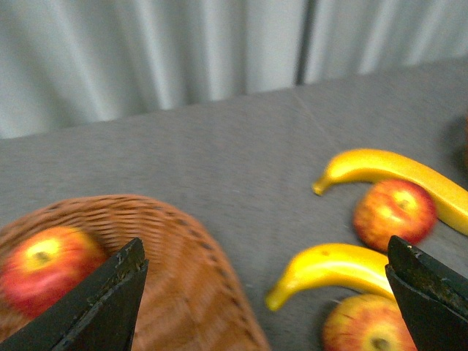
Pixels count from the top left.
Give me the in-plane correction for aiming the gripper at the yellow banana seen at <355, 267>. Answer: Right by 100 mm, down by 129 mm
How far forward is the apple basket seen at <195, 308>, measured from the fingertips along where the gripper points? Answer: 81 mm
What vertical correction in the tool frame aligns the tool tip with the apple basket seen at <195, 308>? Answer: Down by 149 mm
how much left or right till im lined up with the red apple seen at <366, 322> Answer: Right by 85 mm
Q: Based on the wrist camera image, which vertical direction must the end effector shift to point directly at the red apple seen at <366, 322>? Answer: Down
How much further along its pointing direction must the tool tip go to reach the level of the red apple seen at <366, 322>? Answer: 49 mm
Could you work out how far sideways the hand has to go to line up with the apple basket seen at <195, 308>? Answer: Left by 41 mm
